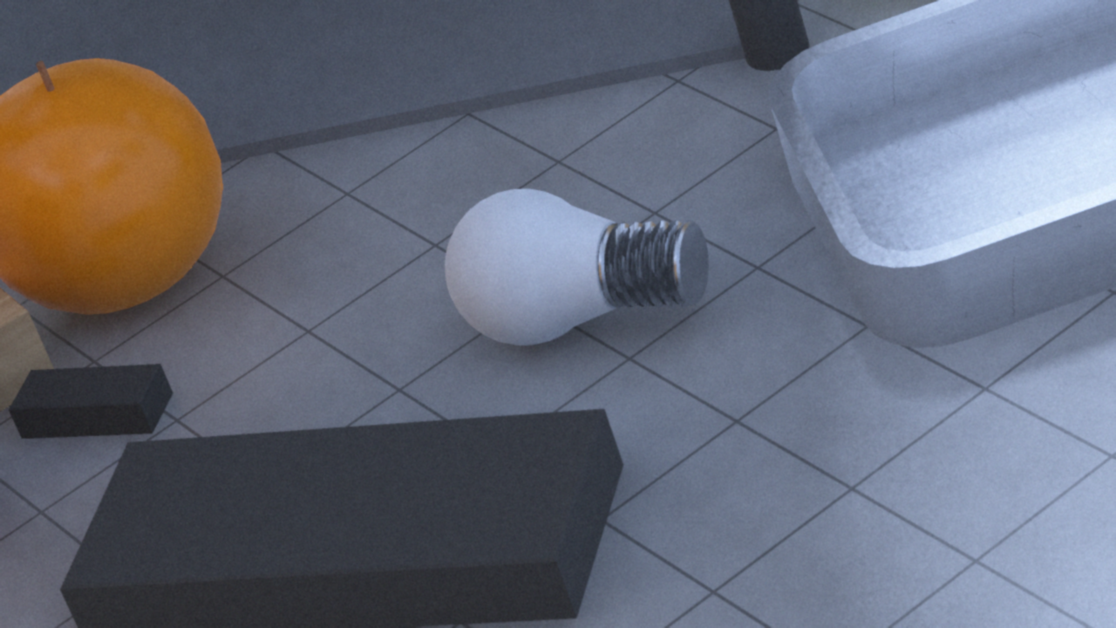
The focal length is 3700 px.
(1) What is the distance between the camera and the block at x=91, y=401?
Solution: 1139 mm
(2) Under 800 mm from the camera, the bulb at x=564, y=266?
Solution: no
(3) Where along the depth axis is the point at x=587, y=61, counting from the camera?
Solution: 1229 mm
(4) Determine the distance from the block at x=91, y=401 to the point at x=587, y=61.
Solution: 210 mm
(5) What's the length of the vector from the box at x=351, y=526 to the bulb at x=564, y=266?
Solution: 109 mm
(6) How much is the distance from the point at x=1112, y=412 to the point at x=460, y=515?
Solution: 183 mm
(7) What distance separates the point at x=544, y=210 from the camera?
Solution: 1099 mm
